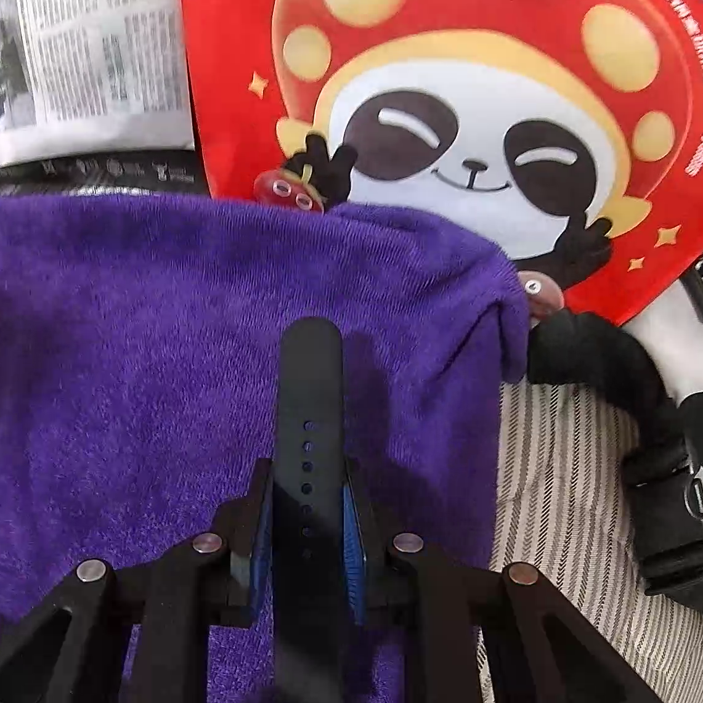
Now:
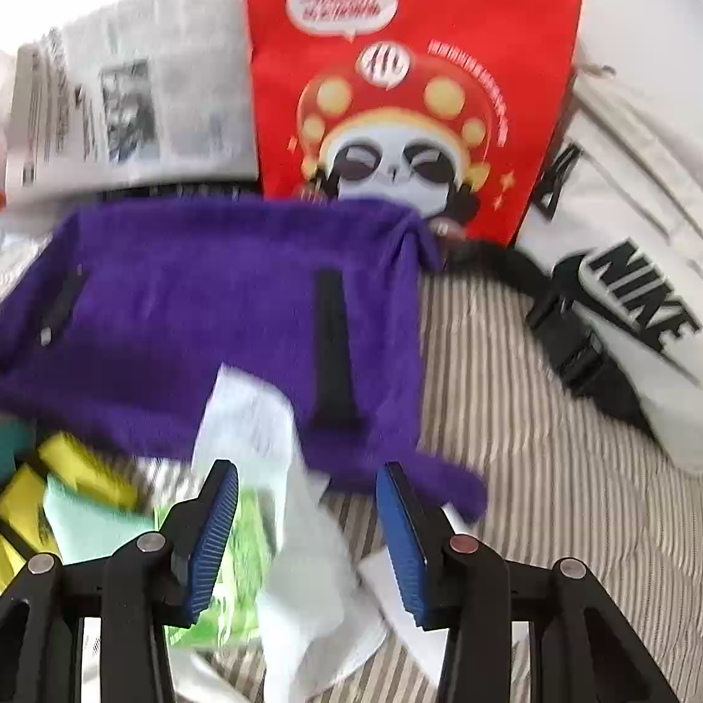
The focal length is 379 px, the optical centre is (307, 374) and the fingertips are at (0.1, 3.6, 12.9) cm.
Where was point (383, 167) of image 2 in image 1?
[455, 157]
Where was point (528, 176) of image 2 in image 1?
[699, 238]
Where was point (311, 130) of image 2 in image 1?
[301, 55]
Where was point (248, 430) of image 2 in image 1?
out of view
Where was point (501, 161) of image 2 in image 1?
[671, 202]
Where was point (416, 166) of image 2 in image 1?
[526, 167]
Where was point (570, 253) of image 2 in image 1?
out of view
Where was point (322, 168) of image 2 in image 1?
[320, 139]
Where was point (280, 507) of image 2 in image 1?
out of view
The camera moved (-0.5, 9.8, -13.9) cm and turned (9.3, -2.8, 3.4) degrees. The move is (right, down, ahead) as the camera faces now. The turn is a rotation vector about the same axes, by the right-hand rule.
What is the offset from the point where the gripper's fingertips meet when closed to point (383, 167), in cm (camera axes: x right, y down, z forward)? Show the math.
Match in image 1: (455, 157)
Lens distortion: large, but it has little effect on this depth
With the camera's turn undone = (455, 157) rotated by (-9.3, 2.8, -3.4) degrees = (454, 221)
Parallax in x = 454 − 383 = 71 px
Pixels from centre = 454 − 307 = 147 px
Depth = (focal length × move right − pixels from centre × move ahead) ÷ parallax = (379 × (-0.5) − 147 × (-13.9)) ÷ 71 = (-189.5 − (-2043.3)) ÷ 71 = 1853.8 ÷ 71 = 26.1 cm
Right of the camera ≈ 5.9 cm
Down from the camera ≈ -16.1 cm
From the fingertips = (right, down, depth) − fingertips = (5.9, -16.1, 26.1) − (0.1, 3.6, 12.9) = (5.8, -19.7, 13.2) cm
Is that point where the fingertips would close? no
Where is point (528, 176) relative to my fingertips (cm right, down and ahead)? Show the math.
Match in image 1: (699, 238)
Lens distortion: too large to triangulate
Depth by eye ≈ 22.2 cm
Right of the camera ≈ 16.6 cm
Down from the camera ≈ -14.9 cm
From the fingertips = (right, down, depth) − fingertips = (16.6, -14.9, 22.2) − (0.1, 3.6, 12.9) = (16.5, -18.5, 9.3) cm
Is that point where the fingertips would close? no
